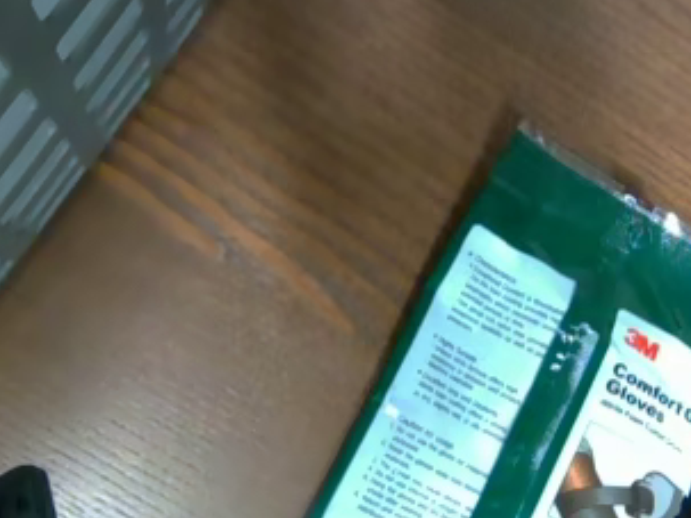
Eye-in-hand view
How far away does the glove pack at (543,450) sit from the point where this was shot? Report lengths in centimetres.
27.8 cm
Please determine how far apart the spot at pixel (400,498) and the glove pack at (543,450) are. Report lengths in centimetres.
5.7 cm
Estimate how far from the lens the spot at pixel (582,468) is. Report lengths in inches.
10.8 in
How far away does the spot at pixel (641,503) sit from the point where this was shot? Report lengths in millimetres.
275 mm
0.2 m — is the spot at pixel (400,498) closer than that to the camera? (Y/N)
N
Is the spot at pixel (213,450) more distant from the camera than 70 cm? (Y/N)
N
